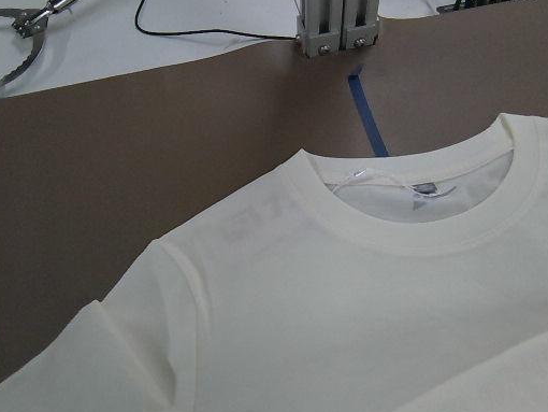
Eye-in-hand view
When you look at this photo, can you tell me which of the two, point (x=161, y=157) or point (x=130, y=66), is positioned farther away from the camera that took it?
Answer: point (x=130, y=66)
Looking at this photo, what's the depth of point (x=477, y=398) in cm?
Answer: 29
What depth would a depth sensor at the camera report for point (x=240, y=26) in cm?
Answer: 64
